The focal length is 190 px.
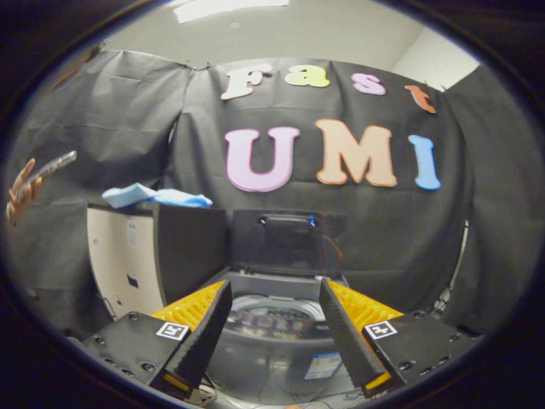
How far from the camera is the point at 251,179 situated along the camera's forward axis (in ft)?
2.327

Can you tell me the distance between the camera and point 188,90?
0.729 metres

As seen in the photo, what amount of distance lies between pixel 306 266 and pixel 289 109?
2.287ft

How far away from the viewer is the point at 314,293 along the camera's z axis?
467 millimetres

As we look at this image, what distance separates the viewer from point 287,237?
527 mm

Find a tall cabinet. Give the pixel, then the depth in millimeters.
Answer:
(140, 256), 291 millimeters

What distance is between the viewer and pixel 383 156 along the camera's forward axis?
0.614 metres

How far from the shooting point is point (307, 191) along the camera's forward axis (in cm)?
67.2

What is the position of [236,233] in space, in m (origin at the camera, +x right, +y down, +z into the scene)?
(-0.115, 0.105, 0.574)

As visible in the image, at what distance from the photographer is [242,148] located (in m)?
0.720

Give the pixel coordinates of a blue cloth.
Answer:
[154, 197]

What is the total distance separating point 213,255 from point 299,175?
17.10 inches

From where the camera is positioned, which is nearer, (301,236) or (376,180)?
(301,236)

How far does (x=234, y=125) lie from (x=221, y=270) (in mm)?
662

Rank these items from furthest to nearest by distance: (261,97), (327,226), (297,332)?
(261,97), (327,226), (297,332)

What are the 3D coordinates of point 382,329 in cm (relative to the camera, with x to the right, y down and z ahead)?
(5.1, 6.7, 5.6)

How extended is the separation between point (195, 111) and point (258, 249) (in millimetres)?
769

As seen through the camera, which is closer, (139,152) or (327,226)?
(327,226)

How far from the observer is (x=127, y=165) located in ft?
1.893

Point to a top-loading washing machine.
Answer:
[276,341]
